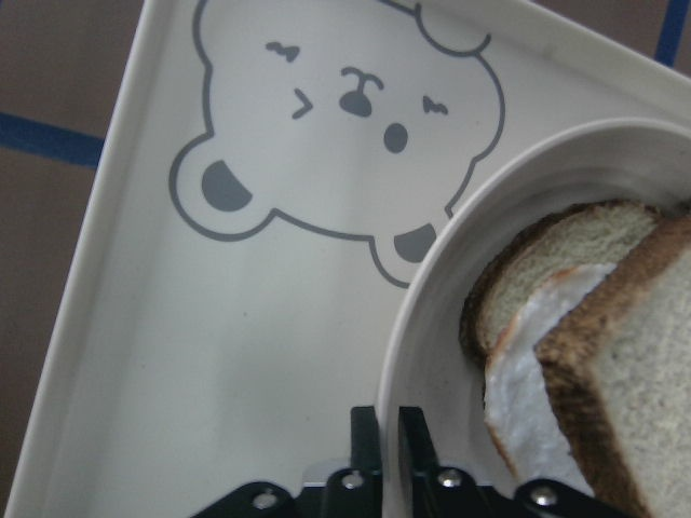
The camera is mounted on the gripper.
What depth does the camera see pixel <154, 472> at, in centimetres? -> 16.4 centimeters.
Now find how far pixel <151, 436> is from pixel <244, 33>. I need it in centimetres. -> Best guess: 13.7 centimeters.
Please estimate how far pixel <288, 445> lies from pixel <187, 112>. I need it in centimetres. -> My estimate is 11.9 centimeters.
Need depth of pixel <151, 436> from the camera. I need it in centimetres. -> It's about 16.3 centimeters away.
